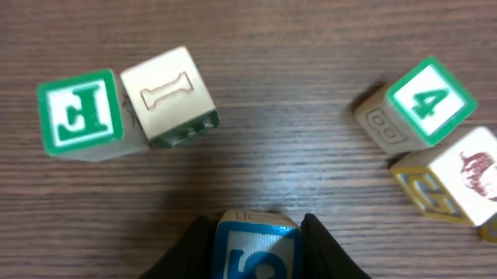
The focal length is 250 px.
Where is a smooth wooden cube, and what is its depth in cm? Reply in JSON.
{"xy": [173, 104], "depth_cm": 10.3}
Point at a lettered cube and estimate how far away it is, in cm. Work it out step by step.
Pixel: (415, 111)
Endpoints: (393, 83), (440, 140)
Apparent size = √((440 − 393)² + (140 − 83)²) = 74 px
Real size ≈ 3.0 cm
Depth = focal length × real size ÷ apparent size = 250 × 3.0 ÷ 74 = 10.1 cm
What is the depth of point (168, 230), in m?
0.122
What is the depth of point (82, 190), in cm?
12.4
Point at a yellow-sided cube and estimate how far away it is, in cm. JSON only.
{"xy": [446, 174], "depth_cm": 9.9}
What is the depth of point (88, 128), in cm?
9.9
